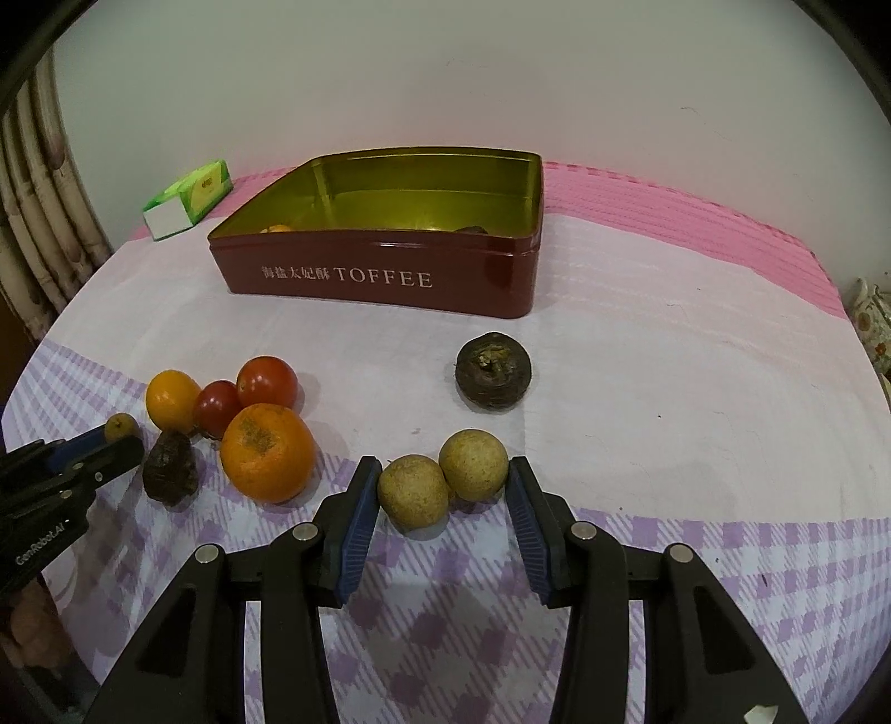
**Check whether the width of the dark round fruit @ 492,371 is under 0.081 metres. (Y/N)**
Y

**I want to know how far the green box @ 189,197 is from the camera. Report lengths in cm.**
~32.6 centimetres

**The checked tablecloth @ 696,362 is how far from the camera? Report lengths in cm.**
~16.0 centimetres

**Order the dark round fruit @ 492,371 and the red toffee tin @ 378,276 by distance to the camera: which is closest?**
the dark round fruit

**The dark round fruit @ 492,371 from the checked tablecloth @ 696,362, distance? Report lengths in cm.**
~12.9 centimetres

